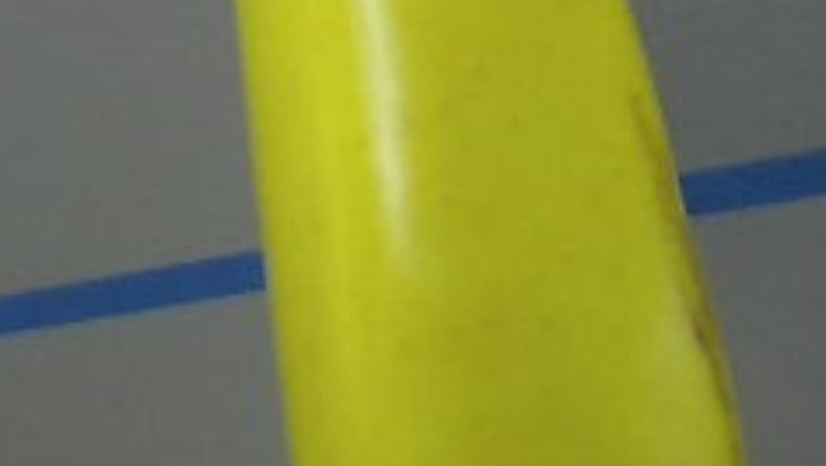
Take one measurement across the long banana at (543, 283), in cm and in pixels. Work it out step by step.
Actual size ≈ 3.7 cm
Edges: (273, 313), (697, 267)
Size in pixels = √((697 - 273)² + (313 - 267)²) = 426 px
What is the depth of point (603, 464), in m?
0.125
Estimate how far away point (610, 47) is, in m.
0.141
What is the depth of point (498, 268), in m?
0.129
